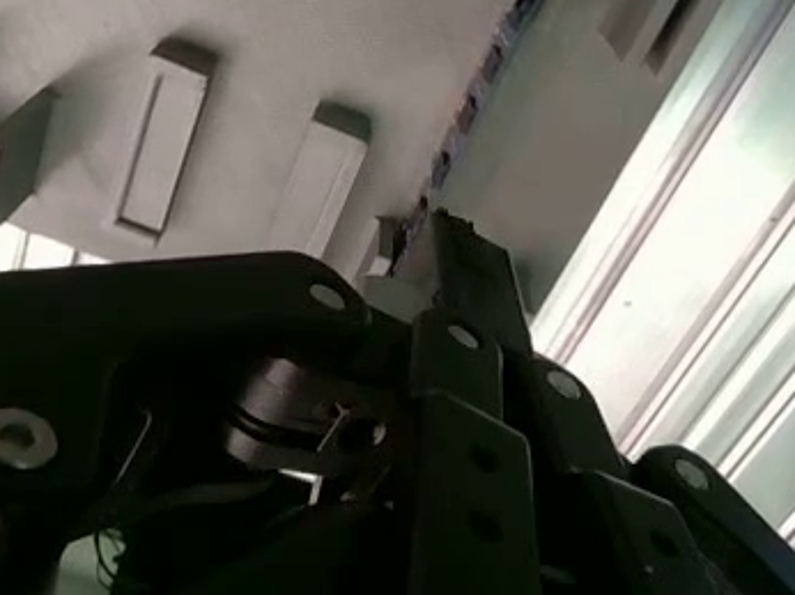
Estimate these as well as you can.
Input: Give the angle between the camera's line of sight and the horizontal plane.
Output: 61°
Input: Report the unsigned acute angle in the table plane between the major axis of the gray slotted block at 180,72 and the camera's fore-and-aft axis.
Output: 23°
